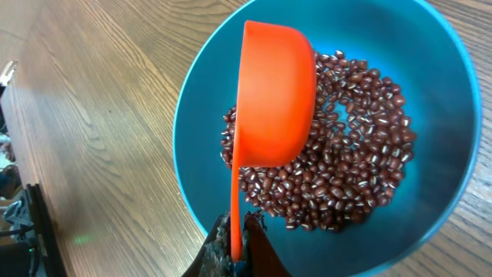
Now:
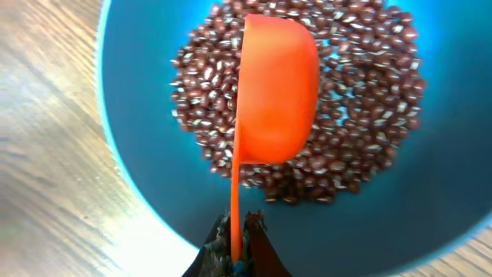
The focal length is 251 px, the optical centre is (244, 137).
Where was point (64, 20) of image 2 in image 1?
[163, 82]
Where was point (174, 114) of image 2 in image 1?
[221, 154]
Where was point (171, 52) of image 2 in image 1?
[224, 111]
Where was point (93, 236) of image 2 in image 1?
[152, 248]
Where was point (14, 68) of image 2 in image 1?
[126, 113]
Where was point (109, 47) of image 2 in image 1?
[184, 106]
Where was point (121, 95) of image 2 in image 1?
[186, 137]
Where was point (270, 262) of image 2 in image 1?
on the gripper
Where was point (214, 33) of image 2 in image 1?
hidden
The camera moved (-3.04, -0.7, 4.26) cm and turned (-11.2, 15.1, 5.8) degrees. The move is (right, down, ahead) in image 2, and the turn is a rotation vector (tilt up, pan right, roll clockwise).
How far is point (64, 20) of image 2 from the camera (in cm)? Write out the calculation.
Same point in image 1: (163, 82)
Lens distortion: small
Without the rotation = (163, 82) rotated by (11.2, -15.1, -5.8) degrees = (62, 29)
Shift in y = 29 - 20 = 9 px, too small to triangulate
Depth by eye: about 24.8 cm
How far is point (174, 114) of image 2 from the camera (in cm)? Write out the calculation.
Same point in image 1: (221, 154)
Lens distortion: small
Without the rotation = (221, 154) rotated by (11.2, -15.1, -5.8) degrees = (150, 110)
Shift in x = 150 - 174 = -24 px
Pixels from centre = 150 - 244 = -94 px
Depth = (focal length * move right - pixels from centre * move ahead) / shift = (251 * (-3.04) - (-94) * 4.26) / (-24) = (-763.04 - (-400.44)) / (-24) = -362.6 / (-24) = 15.1 cm
